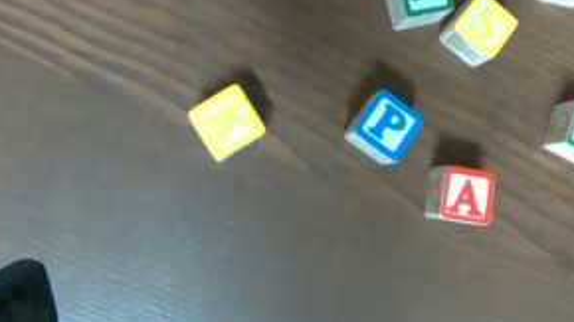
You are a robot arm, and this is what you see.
Depth of the cube at (464, 196) from the viewer?

35.4 cm

Would the cube at (464, 196) make it through a 6 cm-wide passage?

yes

